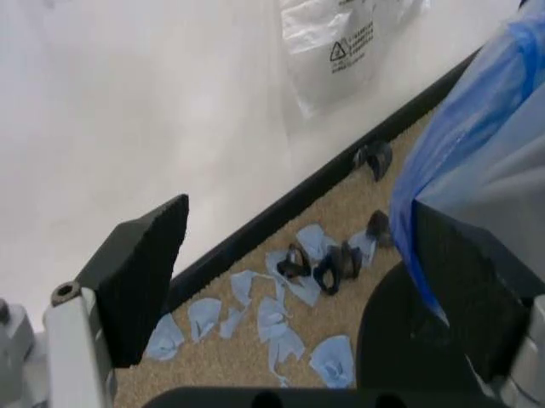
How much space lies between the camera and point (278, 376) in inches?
15.60

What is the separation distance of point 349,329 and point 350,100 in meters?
0.286

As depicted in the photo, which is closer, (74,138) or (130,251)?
(130,251)

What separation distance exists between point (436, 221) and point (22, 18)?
309mm

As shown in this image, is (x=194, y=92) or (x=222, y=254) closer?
(x=194, y=92)

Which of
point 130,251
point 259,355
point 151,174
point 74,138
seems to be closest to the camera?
point 130,251

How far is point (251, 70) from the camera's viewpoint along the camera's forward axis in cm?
34.9

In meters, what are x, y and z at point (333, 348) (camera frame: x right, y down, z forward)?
(0.093, 0.159, 0.404)

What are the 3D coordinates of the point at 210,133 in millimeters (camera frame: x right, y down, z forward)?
(-77, -68, 360)

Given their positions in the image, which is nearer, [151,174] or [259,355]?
[151,174]

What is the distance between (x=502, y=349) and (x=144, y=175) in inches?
13.67

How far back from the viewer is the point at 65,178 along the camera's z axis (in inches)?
11.51

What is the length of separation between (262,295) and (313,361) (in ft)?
0.369

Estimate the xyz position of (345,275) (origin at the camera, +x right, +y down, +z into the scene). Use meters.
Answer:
(0.124, 0.089, 0.457)

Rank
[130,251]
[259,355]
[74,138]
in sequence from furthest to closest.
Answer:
[259,355] > [74,138] > [130,251]

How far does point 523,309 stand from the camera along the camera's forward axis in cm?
6.7

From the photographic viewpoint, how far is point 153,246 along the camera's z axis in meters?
0.098

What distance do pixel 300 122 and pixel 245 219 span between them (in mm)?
152

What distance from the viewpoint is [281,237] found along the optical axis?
508 millimetres

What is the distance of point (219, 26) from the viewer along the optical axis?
304 mm

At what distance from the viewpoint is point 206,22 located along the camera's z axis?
29.5 cm

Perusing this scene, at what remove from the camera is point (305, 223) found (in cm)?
51.8

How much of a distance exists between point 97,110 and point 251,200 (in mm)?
242
